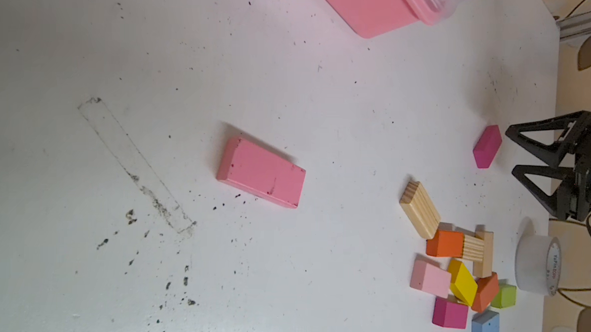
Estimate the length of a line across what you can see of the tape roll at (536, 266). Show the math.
Actual span ≈ 9.4 cm
Opposite edges: (532, 293), (543, 235)
Apparent span = √((543 − 532)² + (293 − 235)²) = 59 px
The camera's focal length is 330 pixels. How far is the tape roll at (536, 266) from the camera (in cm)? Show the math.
Depth = focal length × actual span / apparent span = 330 × 9.4 / 59 = 52.6 cm
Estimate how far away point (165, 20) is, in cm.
19.6
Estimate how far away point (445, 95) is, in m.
0.409
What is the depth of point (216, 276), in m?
0.221
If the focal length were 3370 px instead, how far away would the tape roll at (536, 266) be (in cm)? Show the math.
Depth = focal length × actual span / apparent span = 3370 × 9.4 / 59 = 536.9 cm
